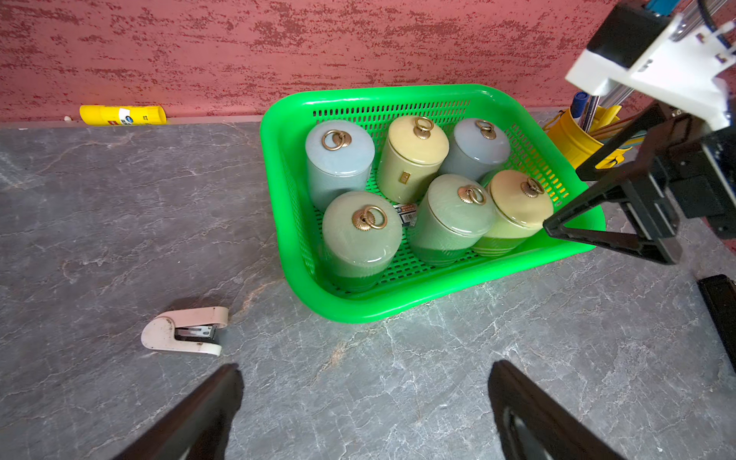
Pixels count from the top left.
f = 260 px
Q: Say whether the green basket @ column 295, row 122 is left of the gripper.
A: yes
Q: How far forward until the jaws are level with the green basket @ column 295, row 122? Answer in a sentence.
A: In the gripper's forward direction, the gap from the tips to the green basket @ column 295, row 122 measures 276mm.
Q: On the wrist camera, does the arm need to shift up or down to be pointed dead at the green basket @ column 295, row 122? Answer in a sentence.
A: To point right at the green basket @ column 295, row 122, the image-frame shift for the gripper is up.
